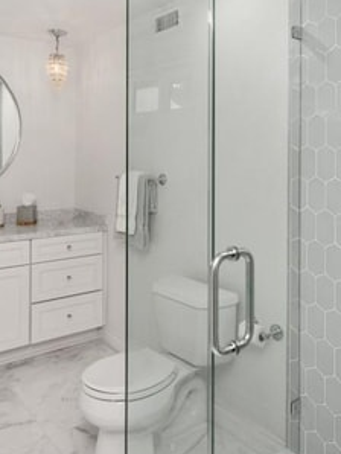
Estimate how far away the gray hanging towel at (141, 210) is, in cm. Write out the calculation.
Opposite edges: (145, 173), (140, 249)
True size ≈ 25.5 cm
Size in pixels = √((145 − 140)² + (249 − 173)²) = 76 px
Focal length ≈ 460 px
Depth = focal length × true size / size in pixels = 460 × 25.5 / 76 = 154.3 cm
